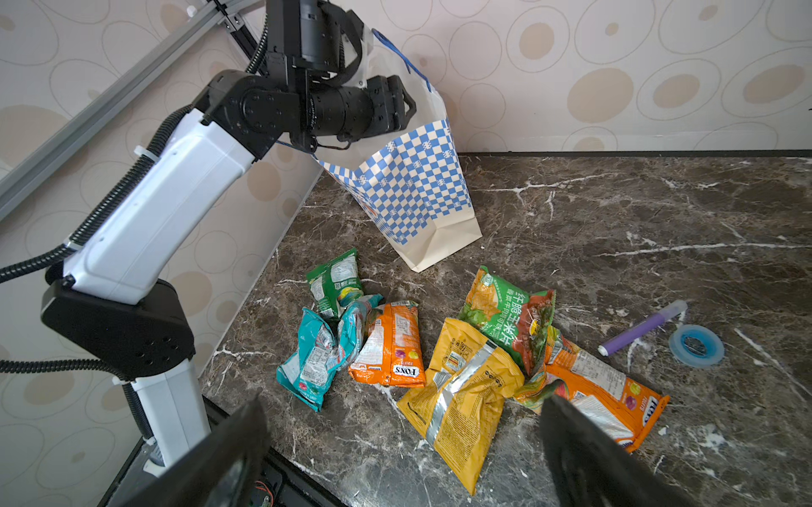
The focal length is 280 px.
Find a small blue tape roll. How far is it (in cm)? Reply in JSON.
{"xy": [686, 331], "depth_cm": 38.5}
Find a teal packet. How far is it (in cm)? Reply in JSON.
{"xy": [305, 374], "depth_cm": 53.4}
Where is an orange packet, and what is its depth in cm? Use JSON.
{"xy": [387, 363], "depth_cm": 47.6}
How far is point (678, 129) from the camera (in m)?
0.531
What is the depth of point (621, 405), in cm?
35.2
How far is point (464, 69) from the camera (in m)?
0.595
